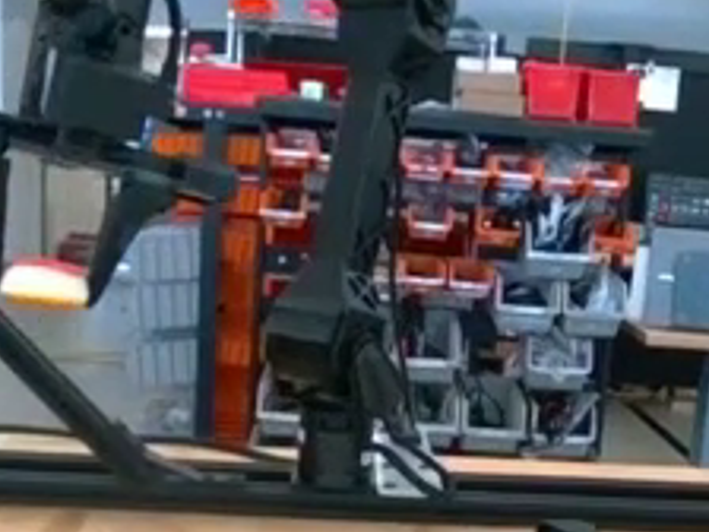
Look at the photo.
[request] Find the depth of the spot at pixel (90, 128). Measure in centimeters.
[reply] Looks like 55.4 centimeters.
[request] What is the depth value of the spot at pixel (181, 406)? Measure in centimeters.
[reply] The depth is 271.1 centimeters.
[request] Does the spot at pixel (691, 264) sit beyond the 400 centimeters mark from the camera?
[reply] no
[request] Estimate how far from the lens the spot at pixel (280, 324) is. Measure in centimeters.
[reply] 75.5 centimeters, roughly.
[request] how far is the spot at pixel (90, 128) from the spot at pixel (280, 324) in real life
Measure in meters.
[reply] ~0.245 meters
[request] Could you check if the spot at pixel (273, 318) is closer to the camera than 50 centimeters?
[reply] no
